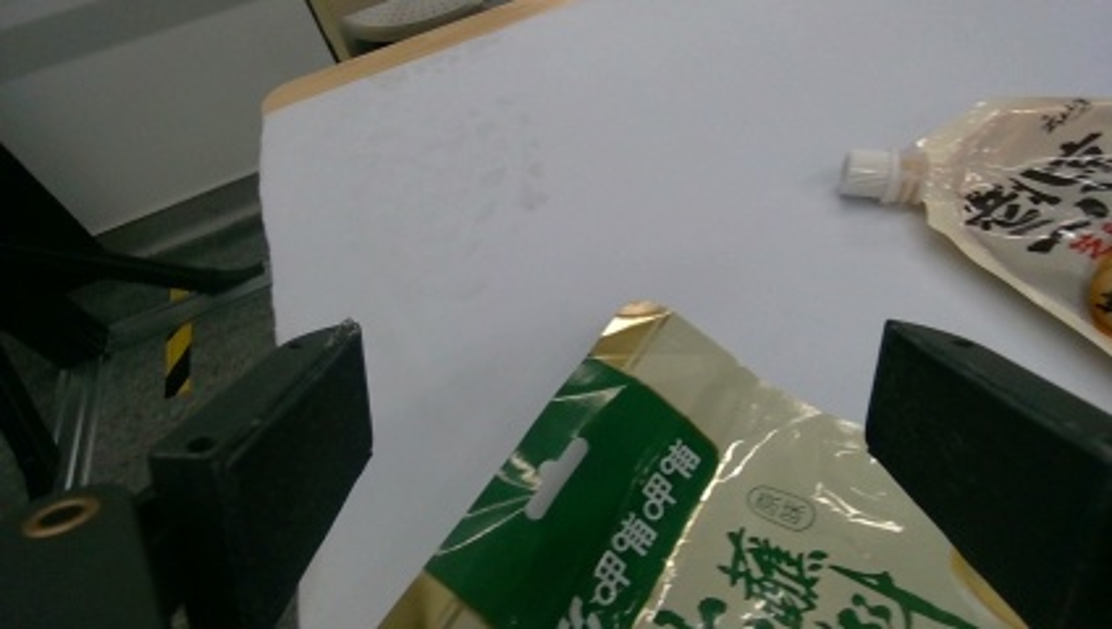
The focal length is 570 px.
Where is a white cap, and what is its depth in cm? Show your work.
Pixel: (869, 174)
Edge pixels: (868, 195), (875, 151)
Size in pixels = sqrt((875 - 868)^2 + (195 - 151)^2) = 45 px
True size: about 1.6 cm
Depth = focal length * true size / size in pixels = 570 * 1.6 / 45 = 20.3 cm
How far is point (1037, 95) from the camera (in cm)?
24.2
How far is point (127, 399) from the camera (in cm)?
106.4
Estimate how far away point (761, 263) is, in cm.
21.1
